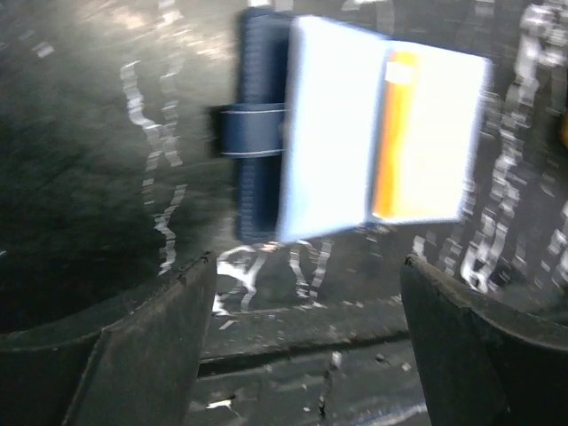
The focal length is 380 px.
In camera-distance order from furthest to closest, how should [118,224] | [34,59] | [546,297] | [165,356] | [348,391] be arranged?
[546,297]
[348,391]
[118,224]
[34,59]
[165,356]

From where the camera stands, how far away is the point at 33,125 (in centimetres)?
13.8

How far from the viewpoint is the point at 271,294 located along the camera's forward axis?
0.675ft

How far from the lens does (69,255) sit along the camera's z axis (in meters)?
0.15

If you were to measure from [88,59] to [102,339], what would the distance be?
10.8 cm

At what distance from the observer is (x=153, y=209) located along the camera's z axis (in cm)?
16.5

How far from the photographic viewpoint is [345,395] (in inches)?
10.29

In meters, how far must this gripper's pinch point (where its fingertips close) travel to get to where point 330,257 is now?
0.07

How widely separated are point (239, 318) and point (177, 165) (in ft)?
0.28

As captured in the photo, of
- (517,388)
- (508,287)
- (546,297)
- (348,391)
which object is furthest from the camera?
(546,297)

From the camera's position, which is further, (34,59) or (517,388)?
(34,59)

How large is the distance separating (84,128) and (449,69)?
17.5 centimetres

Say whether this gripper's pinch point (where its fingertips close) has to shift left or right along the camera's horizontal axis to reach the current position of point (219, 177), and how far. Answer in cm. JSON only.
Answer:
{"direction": "left", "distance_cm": 3.7}

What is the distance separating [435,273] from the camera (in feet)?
0.38

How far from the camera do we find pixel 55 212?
5.83 inches

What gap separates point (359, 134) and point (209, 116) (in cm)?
7.2

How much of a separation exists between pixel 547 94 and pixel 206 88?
27.1 cm

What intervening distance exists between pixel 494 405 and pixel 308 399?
0.19 metres

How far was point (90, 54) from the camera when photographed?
0.14 meters

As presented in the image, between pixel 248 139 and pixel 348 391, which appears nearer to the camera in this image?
pixel 248 139

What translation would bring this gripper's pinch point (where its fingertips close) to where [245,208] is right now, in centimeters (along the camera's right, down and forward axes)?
(-2.7, -2.1, 3.3)

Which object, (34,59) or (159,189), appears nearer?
(34,59)

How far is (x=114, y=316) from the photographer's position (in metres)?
0.09

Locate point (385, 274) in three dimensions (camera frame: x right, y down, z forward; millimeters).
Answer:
(67, 40, 246)

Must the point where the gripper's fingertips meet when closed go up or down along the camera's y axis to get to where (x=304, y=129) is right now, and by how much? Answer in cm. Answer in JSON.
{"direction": "up", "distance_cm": 5.5}

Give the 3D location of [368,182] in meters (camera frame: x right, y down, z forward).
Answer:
(0.045, -0.016, 0.200)

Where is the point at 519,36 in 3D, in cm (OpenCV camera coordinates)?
(16.2, -12.1, 25.0)
